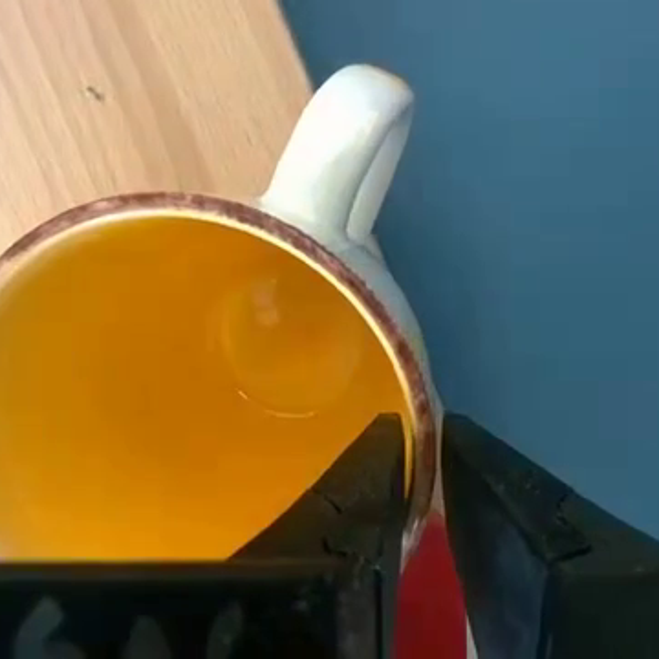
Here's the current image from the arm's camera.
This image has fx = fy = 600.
Q: Would the orange mug @ (x=174, y=392) remain out ahead of the end effector after it moves 1 centimetre forward? Format: JSON
A: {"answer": true}
Q: Give the horizontal offset in the image from the fingertips to the orange mug @ (x=174, y=392). Measure in cm. Format: JSON Use signs: + is right.
A: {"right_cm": -5.7}
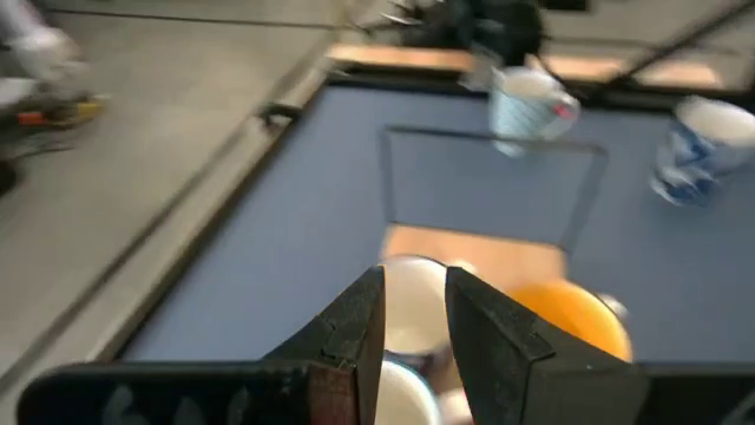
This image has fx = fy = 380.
Q: Would the white mug @ (x=407, y=289) remain out ahead of the end effector after it moves 30 centimetres forward? Format: JSON
A: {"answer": false}
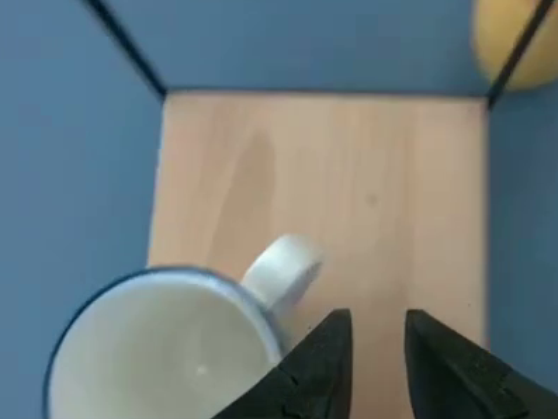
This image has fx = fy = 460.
Q: Would the blue-patterned mug @ (x=158, y=363) remain out ahead of the end effector after it moves 3 centimetres forward? Format: JSON
A: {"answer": true}
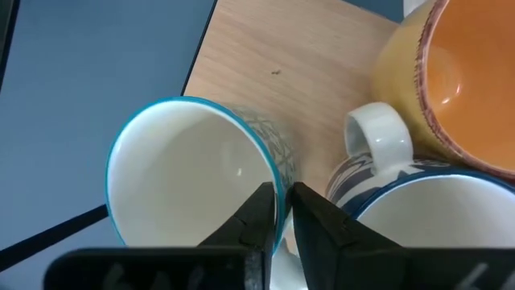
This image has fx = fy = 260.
Q: Would the orange mug @ (x=459, y=73) remain out ahead of the end effector after it moves 6.5 centimetres forward? Format: JSON
A: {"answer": true}
